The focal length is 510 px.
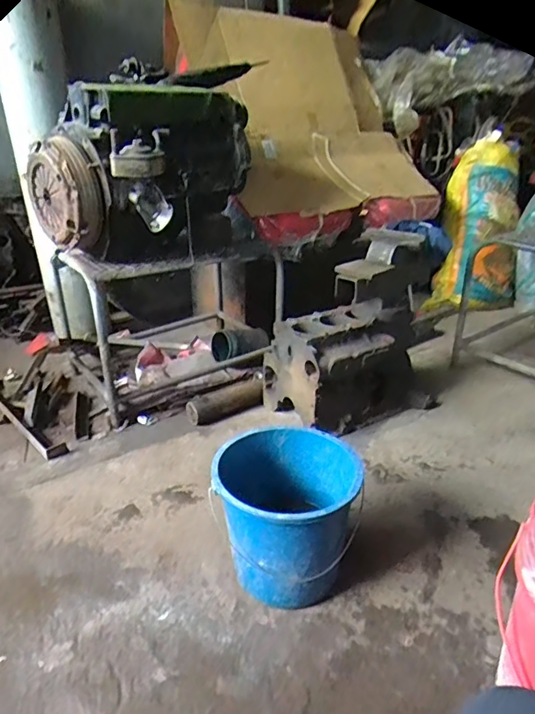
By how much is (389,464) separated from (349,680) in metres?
0.649

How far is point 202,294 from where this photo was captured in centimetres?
231.3

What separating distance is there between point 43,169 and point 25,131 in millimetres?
630

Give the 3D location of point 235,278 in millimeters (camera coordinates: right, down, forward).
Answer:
(-134, -333, 2145)

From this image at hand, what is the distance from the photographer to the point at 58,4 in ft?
6.052

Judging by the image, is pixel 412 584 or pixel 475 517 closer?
pixel 412 584

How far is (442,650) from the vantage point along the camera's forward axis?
89.9 centimetres

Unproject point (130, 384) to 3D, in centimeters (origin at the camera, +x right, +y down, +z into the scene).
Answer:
(-47.2, 9.5, 174.4)

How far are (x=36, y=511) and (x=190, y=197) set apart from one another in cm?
103.3

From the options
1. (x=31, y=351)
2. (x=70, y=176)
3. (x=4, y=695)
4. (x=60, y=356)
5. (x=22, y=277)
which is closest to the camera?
(x=4, y=695)

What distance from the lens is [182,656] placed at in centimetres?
89.3

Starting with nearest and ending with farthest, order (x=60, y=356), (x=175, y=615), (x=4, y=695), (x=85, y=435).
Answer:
(x=4, y=695), (x=175, y=615), (x=85, y=435), (x=60, y=356)

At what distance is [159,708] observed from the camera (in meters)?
0.812

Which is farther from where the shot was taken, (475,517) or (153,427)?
(153,427)

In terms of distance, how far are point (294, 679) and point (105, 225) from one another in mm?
1256

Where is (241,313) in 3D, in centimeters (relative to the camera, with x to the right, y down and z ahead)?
(-11.3, -19.2, 221.6)

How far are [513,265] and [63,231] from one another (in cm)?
186.9

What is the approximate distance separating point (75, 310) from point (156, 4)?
140.1 cm

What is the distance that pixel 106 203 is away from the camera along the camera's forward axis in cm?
145.4

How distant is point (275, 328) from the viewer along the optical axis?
1612 mm

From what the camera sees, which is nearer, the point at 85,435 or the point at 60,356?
the point at 85,435

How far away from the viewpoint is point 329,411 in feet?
5.073

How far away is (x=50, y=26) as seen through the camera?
1.823 metres
